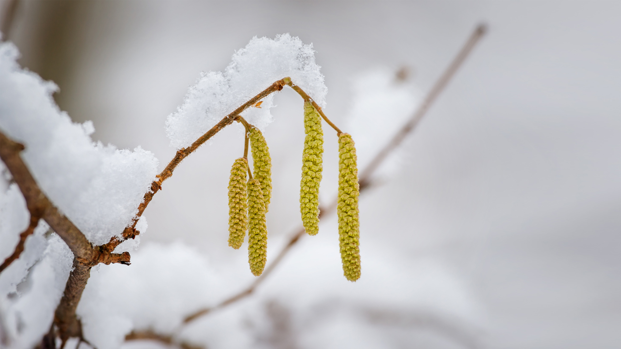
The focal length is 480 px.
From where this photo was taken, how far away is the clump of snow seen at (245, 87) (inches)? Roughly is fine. ~4 inches
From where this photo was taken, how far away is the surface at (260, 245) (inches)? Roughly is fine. ~4 inches
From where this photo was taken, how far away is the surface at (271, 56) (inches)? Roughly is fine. ~4 inches
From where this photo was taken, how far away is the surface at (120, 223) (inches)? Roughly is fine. ~4 inches
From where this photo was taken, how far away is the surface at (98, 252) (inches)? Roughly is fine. ~4 inches
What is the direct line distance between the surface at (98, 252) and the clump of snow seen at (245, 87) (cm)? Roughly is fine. ~5 centimetres
